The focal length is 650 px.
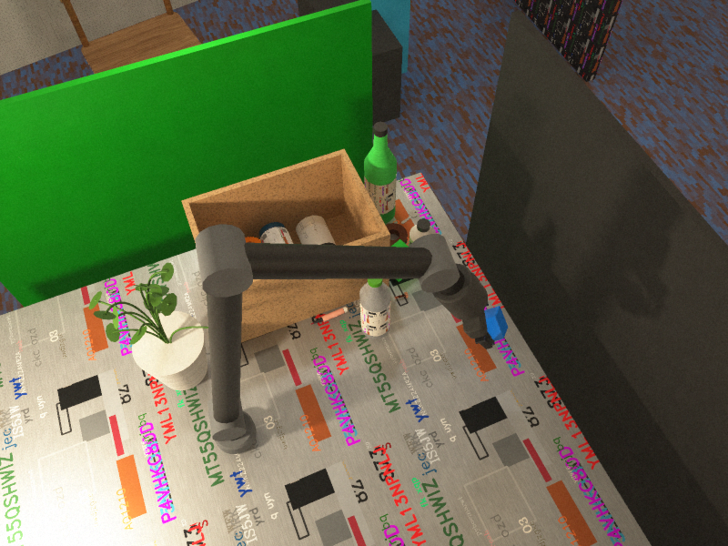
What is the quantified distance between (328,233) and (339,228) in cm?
8.4

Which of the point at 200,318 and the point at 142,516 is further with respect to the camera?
the point at 200,318

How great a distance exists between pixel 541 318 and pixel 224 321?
3.681 feet

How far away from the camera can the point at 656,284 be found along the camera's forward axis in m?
1.270

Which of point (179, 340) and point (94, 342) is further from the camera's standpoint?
point (94, 342)

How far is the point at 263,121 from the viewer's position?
1.852 m

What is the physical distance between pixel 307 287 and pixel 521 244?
67.3cm

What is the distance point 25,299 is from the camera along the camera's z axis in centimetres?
204.8

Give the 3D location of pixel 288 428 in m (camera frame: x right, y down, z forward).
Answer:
(-0.157, 0.325, 1.366)

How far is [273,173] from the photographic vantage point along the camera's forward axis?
1452 mm

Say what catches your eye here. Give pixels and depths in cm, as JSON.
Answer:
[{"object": "bottle", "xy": [375, 308], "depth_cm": 135.5}]

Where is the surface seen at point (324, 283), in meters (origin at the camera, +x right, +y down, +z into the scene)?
(-0.086, 0.023, 1.411)

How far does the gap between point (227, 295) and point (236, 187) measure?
625mm

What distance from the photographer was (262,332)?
1.475 m

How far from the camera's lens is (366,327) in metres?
1.438

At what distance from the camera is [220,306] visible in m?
0.896

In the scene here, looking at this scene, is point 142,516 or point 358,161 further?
point 358,161

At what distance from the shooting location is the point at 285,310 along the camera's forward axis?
1438 millimetres
